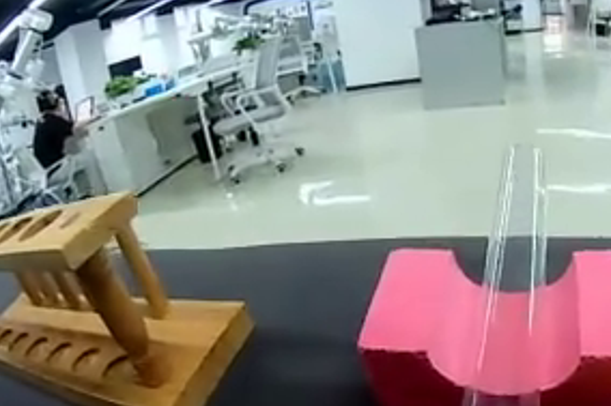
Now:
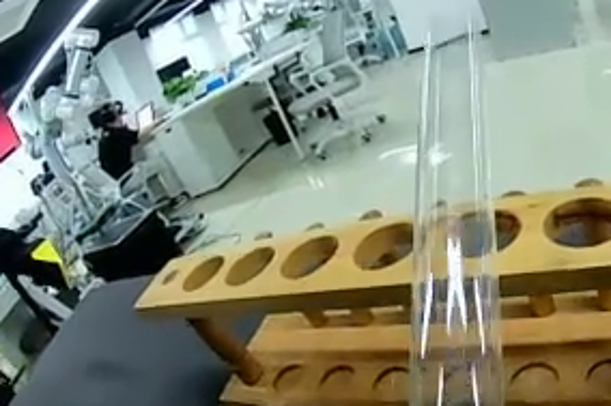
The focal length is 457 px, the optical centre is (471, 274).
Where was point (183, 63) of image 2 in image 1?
[136, 62]
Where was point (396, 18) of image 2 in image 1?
[341, 53]
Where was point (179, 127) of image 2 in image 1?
[112, 127]
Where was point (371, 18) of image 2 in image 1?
[319, 49]
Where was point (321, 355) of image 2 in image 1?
[24, 328]
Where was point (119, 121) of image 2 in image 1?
[58, 109]
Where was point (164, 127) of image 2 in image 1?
[98, 125]
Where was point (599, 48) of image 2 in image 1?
[538, 110]
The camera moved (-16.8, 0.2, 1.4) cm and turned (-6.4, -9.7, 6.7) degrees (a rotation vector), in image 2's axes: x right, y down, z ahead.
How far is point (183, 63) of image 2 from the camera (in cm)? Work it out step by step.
In image 1: (136, 62)
Lens distortion: too large to triangulate
Depth ≈ 497.3 cm
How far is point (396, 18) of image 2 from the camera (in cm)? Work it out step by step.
In image 1: (341, 53)
Lens distortion: too large to triangulate
Depth ≈ 437.0 cm
